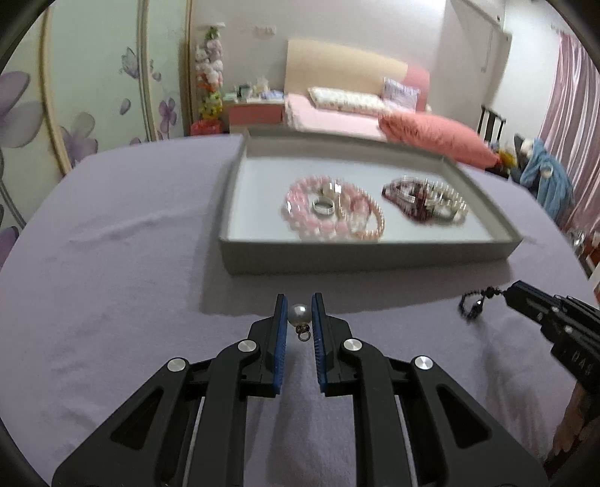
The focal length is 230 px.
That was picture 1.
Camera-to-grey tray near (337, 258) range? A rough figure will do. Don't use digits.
Sixteen centimetres

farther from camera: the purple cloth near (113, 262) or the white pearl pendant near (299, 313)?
The purple cloth

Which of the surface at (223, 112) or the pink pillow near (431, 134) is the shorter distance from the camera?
The pink pillow near (431, 134)

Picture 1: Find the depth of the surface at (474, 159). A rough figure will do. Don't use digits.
One hundred four centimetres

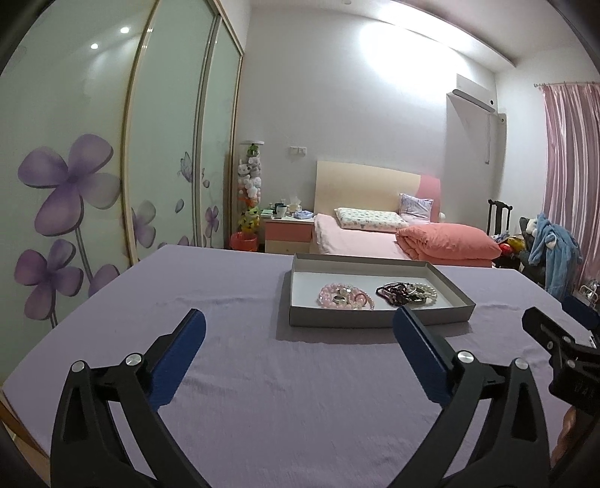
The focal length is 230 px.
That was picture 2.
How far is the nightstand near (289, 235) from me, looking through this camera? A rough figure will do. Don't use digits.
Two hundred twelve centimetres

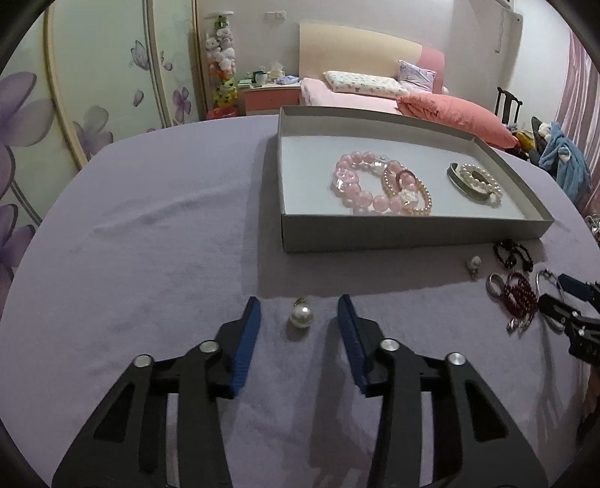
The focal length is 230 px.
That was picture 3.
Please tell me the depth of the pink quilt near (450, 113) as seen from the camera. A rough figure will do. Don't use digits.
Eighty-seven centimetres

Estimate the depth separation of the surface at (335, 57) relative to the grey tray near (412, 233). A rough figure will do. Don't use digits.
One hundred thirty-five centimetres

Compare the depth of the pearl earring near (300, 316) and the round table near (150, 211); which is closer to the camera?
The pearl earring

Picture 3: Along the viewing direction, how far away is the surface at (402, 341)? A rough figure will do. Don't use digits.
Eleven centimetres

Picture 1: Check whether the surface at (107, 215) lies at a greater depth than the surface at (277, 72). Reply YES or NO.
NO

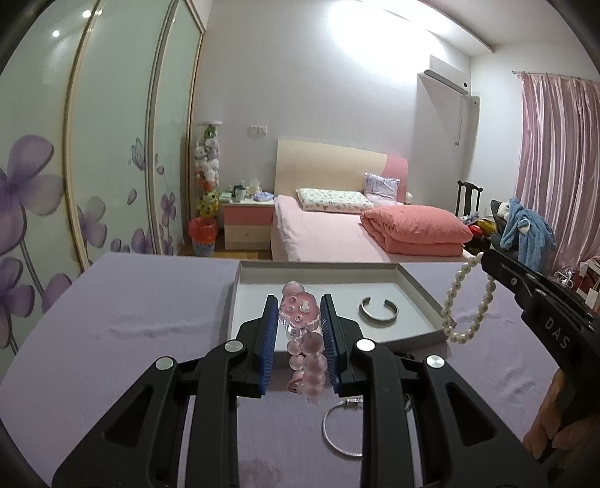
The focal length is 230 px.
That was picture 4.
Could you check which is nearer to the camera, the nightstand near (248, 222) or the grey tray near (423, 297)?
The grey tray

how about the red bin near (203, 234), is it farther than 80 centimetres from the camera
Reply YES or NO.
YES

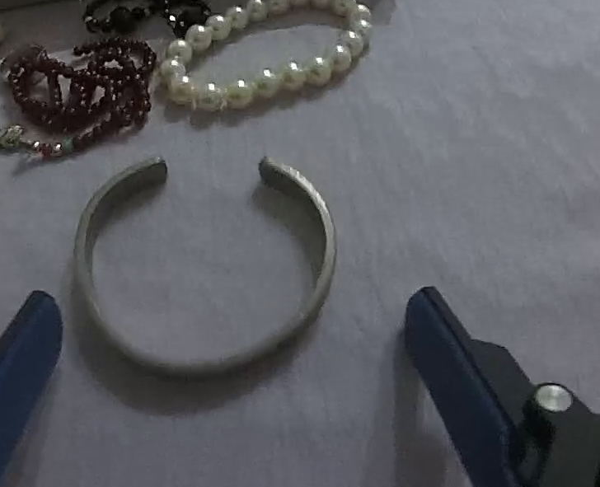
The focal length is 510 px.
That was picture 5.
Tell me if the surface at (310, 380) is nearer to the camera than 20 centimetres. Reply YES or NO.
YES

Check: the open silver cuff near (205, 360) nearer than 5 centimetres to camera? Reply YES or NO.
NO

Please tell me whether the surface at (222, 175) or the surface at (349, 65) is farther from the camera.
The surface at (349, 65)

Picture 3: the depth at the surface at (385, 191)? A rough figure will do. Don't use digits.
Nineteen centimetres

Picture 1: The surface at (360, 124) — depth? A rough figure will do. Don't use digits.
One hundred thirty-six centimetres

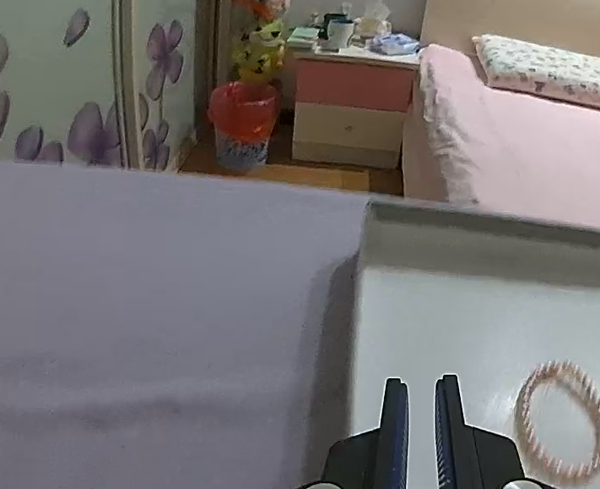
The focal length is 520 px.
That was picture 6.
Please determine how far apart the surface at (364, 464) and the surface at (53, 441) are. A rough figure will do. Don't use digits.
Eighteen centimetres

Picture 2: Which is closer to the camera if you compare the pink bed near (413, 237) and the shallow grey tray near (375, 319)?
The shallow grey tray

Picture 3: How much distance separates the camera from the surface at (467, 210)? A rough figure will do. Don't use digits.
Nineteen centimetres

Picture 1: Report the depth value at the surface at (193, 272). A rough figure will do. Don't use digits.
Fifteen centimetres

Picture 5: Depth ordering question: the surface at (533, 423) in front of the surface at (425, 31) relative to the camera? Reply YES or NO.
YES

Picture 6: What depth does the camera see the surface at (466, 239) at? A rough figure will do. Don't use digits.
Thirty-two centimetres

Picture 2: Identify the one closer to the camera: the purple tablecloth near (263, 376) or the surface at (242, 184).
The purple tablecloth near (263, 376)

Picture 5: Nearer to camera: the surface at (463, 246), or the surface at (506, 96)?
The surface at (463, 246)

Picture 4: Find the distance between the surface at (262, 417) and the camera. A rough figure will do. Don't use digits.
Eighteen centimetres

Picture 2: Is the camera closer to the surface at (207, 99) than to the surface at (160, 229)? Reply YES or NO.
NO

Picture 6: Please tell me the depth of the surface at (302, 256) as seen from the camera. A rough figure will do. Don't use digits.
Thirty-three centimetres

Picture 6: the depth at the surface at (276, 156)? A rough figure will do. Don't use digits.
Two hundred seven centimetres

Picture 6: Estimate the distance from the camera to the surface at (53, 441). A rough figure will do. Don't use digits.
Twenty-one centimetres

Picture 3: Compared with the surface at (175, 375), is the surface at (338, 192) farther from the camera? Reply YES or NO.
YES

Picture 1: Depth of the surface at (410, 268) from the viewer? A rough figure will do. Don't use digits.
Eighteen centimetres

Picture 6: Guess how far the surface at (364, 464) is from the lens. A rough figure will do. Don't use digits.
Nine centimetres

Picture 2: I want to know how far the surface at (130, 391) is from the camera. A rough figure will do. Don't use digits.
Five centimetres

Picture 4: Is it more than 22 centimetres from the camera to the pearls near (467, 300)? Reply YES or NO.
YES

